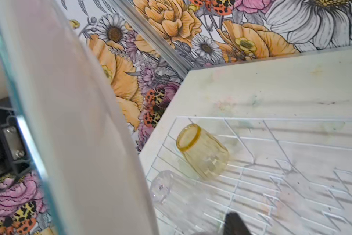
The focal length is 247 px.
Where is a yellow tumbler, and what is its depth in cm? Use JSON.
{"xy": [203, 154], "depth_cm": 49.5}
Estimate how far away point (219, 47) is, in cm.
80.6
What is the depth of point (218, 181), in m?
0.54
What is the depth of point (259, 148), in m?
0.51
